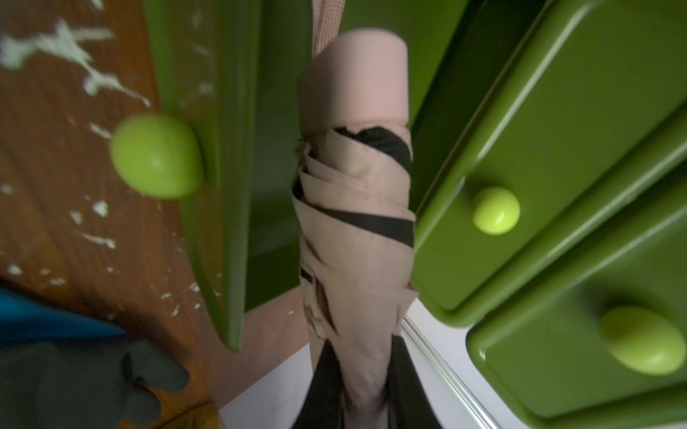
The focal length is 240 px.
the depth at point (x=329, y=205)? 7.1 cm
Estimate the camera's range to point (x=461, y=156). 14.0 cm
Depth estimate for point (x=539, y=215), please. 12.2 cm
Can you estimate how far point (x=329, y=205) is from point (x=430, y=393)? 72.8 cm
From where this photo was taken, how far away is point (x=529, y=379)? 14.6 cm
